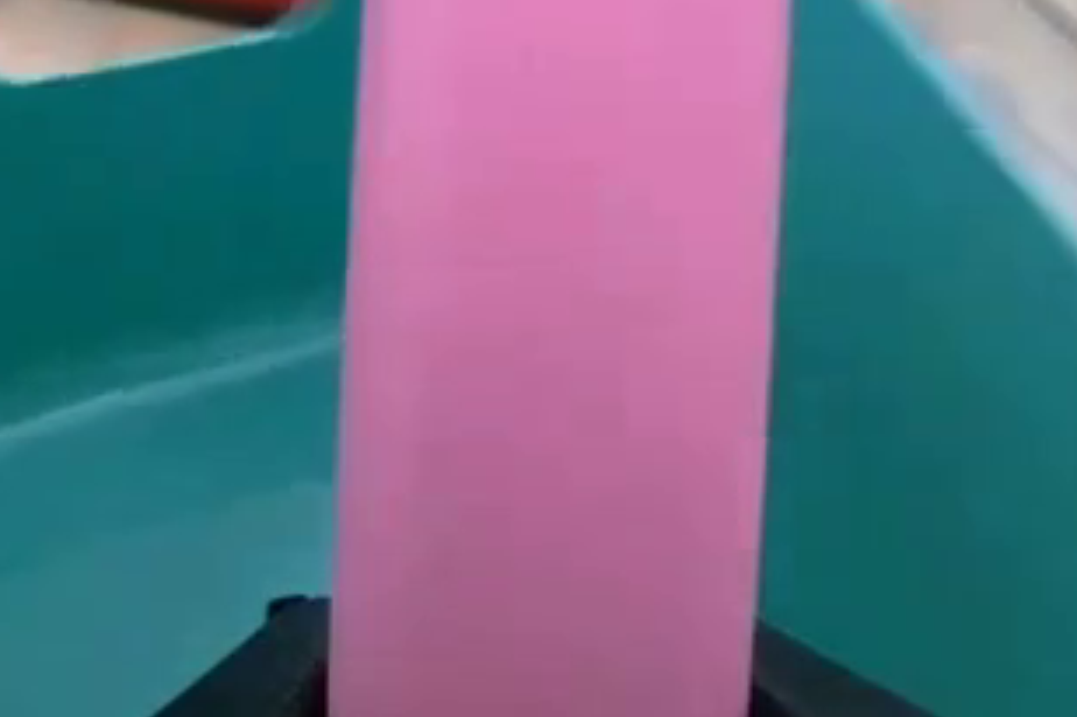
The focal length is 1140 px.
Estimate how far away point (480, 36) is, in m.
0.073
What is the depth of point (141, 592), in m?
0.224
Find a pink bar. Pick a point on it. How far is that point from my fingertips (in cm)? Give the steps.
Where the fingertips would meet: at (517, 660), depth ~ 11.0 cm
Pink bar: at (578, 19), depth ~ 7.3 cm
Forward = object depth - fingertip depth = 7.3 - 11.0 = -3.7 cm
Right of the fingertips ~ 0.1 cm
Down from the fingertips ~ -4.8 cm
Distance = sqrt(forward**2 + right**2 + down**2) = sqrt((-3.7)**2 + 0.1**2 + (-4.8)**2) = 6.1 cm
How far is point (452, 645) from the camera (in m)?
0.075
